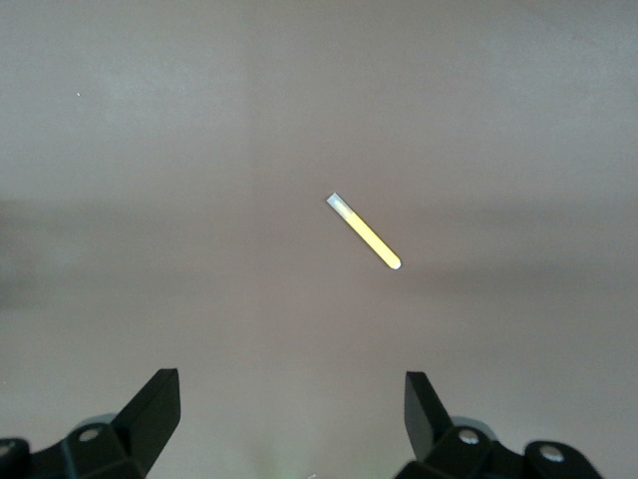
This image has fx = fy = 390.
Operator: Tell me which of pixel (x=363, y=127) and pixel (x=263, y=455) sits nearer to the lens. Tell me briefly.
Robot: I'd say pixel (x=363, y=127).
Operator: Depth reading at pixel (x=248, y=332)? Give it in centimeters. Tell me briefly.
Robot: 56.5 centimeters or so.
Operator: What's the distance to pixel (x=371, y=120) from the camera position? Give it in centimeters. Tell me briefly.
Robot: Somewhere near 47.5 centimeters.
Operator: What is the depth value of pixel (x=90, y=20)? Give it in centimeters. Tell me briefly.
Robot: It's about 45.6 centimeters away.
Operator: Pixel (x=48, y=112) further away than pixel (x=96, y=326)?
Robot: Nope
Operator: What is the distance between pixel (x=48, y=112) and pixel (x=90, y=20), measured point to point? Give it in centimeters. Tell me briefly.
Robot: About 12.7 centimeters.
